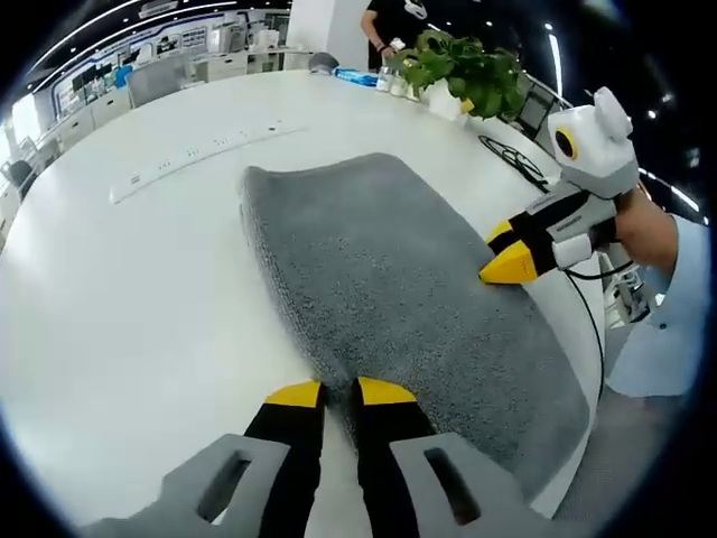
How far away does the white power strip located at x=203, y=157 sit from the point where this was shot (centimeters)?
22.4 centimeters

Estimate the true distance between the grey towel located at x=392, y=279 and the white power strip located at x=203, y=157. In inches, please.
10.3 inches

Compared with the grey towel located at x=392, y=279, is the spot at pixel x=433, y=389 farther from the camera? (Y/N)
N

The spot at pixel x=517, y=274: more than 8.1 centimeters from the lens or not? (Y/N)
Y

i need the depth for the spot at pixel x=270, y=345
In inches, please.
5.0 inches

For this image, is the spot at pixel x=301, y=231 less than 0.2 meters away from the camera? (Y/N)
Y

